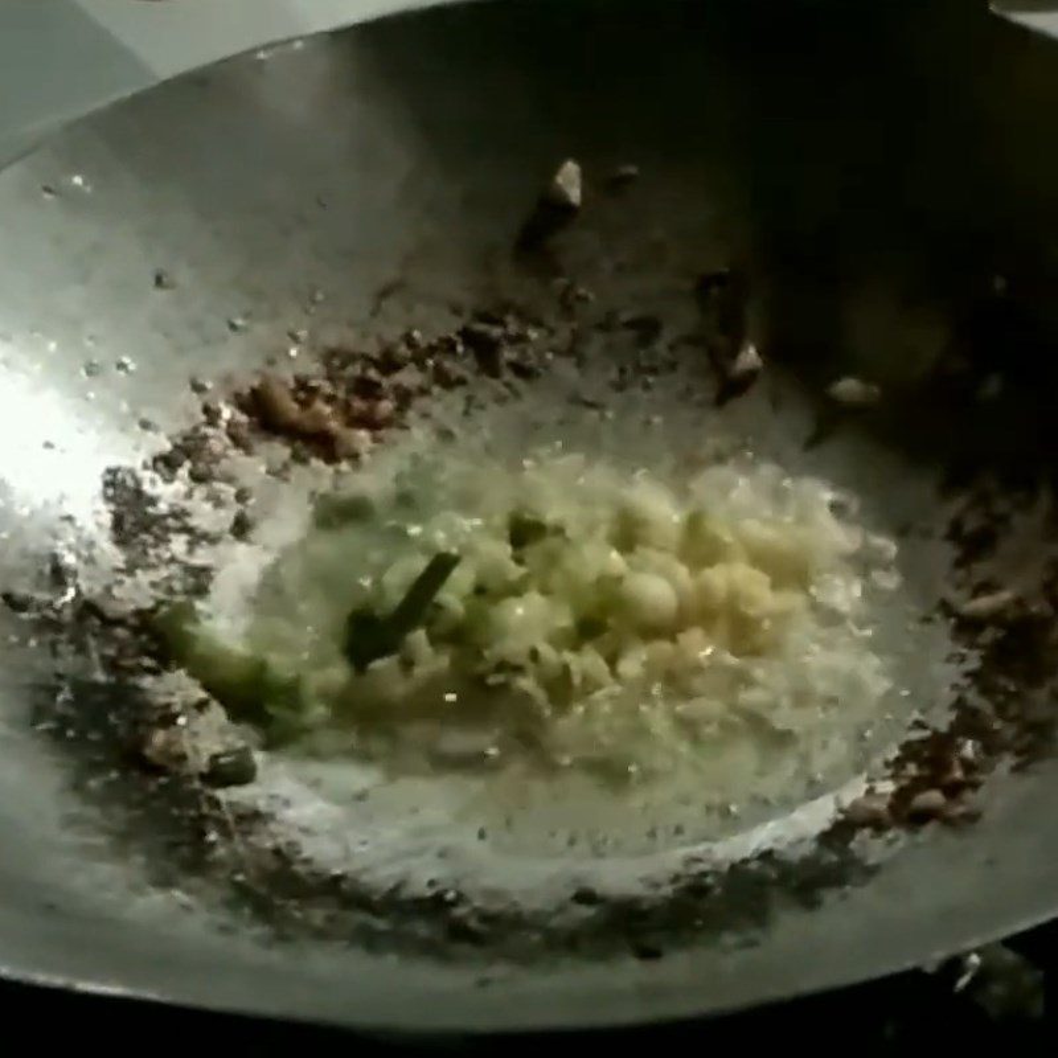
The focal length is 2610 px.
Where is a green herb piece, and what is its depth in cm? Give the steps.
Pixel: (401, 619)
Opposite edges: (349, 660), (458, 557)
Span in pixels = √((458 - 349)² + (660 - 557)²) = 150 px
Physical span ≈ 3.0 cm
Distance from the camera = focal length · physical span / span in pixels = 2610 · 3.0 / 150 = 52.2 cm
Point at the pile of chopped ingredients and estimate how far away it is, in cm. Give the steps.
Pixel: (552, 615)
Opposite edges: (165, 631), (890, 573)
Span in pixels = √((890 - 165)² + (631 - 573)²) = 727 px
Physical span ≈ 14.6 cm
Distance from the camera = focal length · physical span / span in pixels = 2610 · 14.6 / 727 = 52.4 cm
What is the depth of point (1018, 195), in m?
0.560
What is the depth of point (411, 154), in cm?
58.4
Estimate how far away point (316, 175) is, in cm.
57.8
